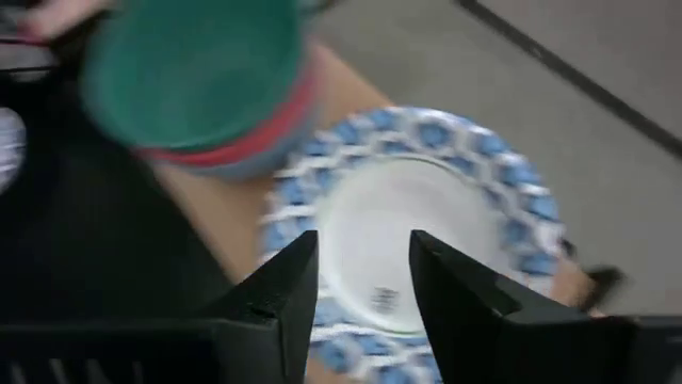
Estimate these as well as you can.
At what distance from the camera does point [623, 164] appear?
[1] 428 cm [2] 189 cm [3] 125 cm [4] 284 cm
[3]
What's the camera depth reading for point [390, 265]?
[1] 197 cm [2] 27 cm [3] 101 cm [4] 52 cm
[2]
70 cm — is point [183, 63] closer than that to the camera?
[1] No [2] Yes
[2]
